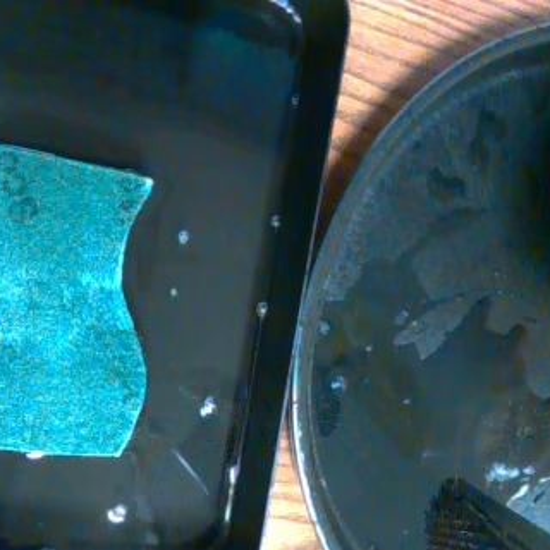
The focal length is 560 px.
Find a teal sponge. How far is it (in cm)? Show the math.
Pixel: (50, 301)
Edges: (45, 454), (52, 155)
Apparent size = √((52 - 45)² + (454 - 155)²) = 299 px
Actual size ≈ 12.8 cm
Distance = focal length × actual size / apparent size = 560 × 12.8 / 299 = 24.0 cm
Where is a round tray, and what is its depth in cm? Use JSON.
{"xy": [411, 258], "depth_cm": 28.0}
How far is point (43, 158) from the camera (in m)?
0.231
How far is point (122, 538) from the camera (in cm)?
25.8
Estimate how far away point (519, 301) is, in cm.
30.3
